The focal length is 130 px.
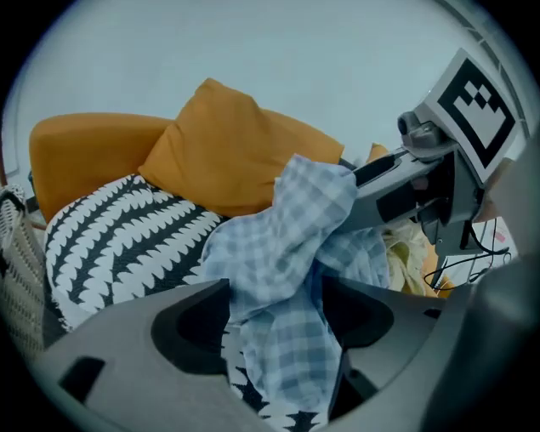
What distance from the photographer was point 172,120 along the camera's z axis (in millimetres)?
231

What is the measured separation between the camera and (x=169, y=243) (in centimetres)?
14.6

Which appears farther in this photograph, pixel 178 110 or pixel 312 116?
pixel 178 110

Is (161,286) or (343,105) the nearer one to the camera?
(161,286)

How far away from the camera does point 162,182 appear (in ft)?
0.76

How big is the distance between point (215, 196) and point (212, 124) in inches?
6.51

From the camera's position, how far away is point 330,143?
0.32 meters

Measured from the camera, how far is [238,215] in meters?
0.27

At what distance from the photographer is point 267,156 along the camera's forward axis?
266 mm

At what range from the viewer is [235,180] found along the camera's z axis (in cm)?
25.4

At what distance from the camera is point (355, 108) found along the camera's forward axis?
35.7 cm

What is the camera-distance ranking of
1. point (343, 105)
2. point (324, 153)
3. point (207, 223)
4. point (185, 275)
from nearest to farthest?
point (185, 275)
point (207, 223)
point (324, 153)
point (343, 105)

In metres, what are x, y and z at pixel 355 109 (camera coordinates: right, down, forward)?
(0.329, -0.419, 0.359)

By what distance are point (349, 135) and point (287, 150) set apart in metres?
0.34

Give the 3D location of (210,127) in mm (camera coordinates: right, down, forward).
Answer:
(-132, -194, 238)

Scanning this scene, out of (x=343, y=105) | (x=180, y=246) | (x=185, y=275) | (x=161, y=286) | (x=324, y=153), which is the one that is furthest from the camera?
(x=343, y=105)

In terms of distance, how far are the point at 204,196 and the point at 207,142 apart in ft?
0.38

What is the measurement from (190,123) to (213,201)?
0.21 metres

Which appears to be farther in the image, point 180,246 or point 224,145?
point 224,145

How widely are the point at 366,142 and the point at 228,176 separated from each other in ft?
1.75

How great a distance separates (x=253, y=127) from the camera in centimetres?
25.7

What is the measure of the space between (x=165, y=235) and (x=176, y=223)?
0.03 metres

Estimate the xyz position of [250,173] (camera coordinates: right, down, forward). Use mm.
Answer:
(-41, -90, 259)
